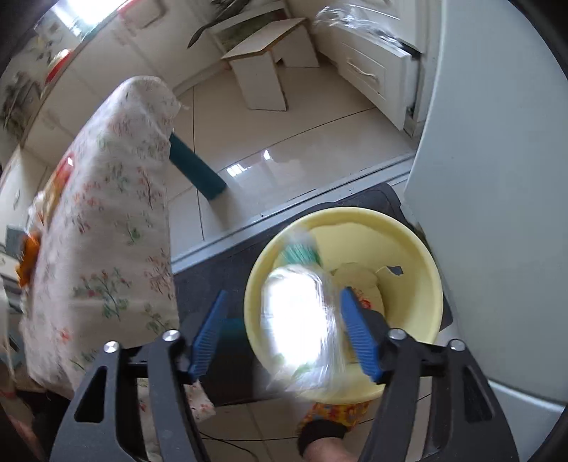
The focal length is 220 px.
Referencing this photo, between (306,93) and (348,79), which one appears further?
(306,93)

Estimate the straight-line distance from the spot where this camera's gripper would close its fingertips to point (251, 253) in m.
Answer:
0.411

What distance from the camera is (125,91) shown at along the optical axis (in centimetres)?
23.5

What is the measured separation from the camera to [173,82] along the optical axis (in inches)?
35.26

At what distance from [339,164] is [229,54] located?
0.505 metres

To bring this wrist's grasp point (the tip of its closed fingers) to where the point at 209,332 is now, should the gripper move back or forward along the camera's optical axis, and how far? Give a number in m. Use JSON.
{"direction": "back", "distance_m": 0.049}

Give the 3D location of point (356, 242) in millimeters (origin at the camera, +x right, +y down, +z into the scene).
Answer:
(93, 5, 273)

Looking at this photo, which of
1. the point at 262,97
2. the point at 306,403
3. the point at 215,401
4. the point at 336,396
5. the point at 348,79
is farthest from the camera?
the point at 262,97

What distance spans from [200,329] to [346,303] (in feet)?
0.232

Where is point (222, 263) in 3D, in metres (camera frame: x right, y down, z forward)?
(-0.160, 0.065, 0.547)

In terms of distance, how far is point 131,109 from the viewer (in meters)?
0.231

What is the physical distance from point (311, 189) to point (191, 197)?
1.276 feet

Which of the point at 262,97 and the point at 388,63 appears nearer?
the point at 388,63

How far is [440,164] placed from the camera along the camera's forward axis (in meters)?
0.215

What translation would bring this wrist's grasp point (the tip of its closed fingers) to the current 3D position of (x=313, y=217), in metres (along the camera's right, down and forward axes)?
(0.032, -0.060, 0.117)

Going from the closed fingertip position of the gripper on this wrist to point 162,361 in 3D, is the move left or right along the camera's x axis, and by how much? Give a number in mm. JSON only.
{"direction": "left", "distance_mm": 42}

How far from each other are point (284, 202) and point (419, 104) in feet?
1.395

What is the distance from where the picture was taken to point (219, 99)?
0.833 meters

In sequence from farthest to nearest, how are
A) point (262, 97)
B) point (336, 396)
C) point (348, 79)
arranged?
point (262, 97) > point (348, 79) > point (336, 396)

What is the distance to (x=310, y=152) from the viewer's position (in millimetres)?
584

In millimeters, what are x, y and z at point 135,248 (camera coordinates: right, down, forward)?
(-145, 9, 176)

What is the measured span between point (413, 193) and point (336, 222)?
18.7 cm

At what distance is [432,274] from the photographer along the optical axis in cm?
18.5

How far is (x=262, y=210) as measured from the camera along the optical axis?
0.565m

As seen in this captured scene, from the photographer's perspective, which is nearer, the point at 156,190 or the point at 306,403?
the point at 156,190

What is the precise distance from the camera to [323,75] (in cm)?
69.7

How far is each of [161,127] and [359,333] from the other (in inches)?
17.35
